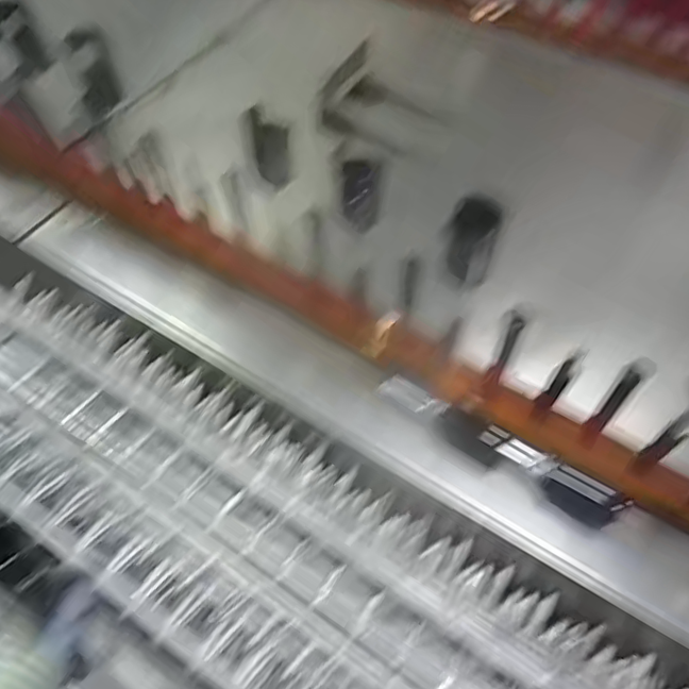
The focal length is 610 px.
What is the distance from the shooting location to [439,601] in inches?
22.33

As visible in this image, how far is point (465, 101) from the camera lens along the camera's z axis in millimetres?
1020

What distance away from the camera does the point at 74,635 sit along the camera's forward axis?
0.45 meters

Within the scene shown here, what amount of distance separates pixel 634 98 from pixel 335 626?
2.852 feet

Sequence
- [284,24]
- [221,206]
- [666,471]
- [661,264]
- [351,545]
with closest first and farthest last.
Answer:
[666,471]
[351,545]
[221,206]
[661,264]
[284,24]

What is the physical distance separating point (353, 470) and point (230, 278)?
0.30 meters

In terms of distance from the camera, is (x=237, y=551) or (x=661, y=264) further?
(x=661, y=264)

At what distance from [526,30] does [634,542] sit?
2.584 ft

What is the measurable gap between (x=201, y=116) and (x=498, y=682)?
87.7 cm

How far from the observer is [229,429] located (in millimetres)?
694

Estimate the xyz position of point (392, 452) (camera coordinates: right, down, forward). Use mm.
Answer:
(58, 128, 723)

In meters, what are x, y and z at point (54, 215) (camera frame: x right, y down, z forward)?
(-0.387, -0.172, 0.812)

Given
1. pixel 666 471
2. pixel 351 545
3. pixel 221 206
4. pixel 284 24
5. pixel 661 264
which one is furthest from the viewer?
pixel 284 24

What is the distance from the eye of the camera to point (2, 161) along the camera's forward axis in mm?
885

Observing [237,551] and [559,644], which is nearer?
[559,644]

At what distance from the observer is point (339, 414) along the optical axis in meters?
0.77

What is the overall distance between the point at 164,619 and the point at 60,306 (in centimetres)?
41.8

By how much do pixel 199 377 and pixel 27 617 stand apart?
0.33m

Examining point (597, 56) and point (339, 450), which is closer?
point (339, 450)

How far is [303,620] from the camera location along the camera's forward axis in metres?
0.60

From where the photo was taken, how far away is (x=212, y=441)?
2.235 feet

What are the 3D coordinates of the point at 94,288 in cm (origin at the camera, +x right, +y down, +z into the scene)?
(-32.3, -7.2, 78.5)

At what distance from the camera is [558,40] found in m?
0.96
